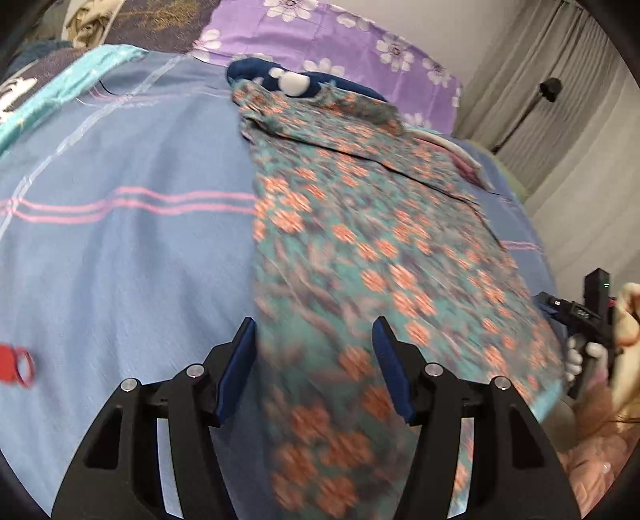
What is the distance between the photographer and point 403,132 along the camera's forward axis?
1.499 ft

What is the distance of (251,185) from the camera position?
17.9 centimetres

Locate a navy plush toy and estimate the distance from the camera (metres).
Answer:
[288,80], 0.397 metres

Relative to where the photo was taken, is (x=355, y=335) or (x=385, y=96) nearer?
(x=355, y=335)

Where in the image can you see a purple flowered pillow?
(340,36)

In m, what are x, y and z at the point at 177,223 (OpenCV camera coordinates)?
(-0.088, -0.023, 0.135)

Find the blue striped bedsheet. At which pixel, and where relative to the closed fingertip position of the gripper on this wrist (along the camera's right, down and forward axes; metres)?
(119, 260), offset (-0.109, -0.035, -0.027)

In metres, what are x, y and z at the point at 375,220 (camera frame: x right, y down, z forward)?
(0.050, -0.034, 0.204)

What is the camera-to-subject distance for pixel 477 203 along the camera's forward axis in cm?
39.4

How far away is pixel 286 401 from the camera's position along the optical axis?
9.4 cm

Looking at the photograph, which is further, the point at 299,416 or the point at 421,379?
the point at 299,416

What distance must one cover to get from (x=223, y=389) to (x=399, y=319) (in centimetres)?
11.0

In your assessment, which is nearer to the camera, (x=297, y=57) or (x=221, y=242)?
(x=221, y=242)

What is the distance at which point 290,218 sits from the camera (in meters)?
0.165

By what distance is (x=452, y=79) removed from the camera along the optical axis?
1.045 meters

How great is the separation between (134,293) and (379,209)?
0.202 metres

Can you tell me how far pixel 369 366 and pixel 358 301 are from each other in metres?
0.040

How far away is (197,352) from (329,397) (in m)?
0.063

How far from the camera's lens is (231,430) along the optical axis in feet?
0.259

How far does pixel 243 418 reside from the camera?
8.4 cm
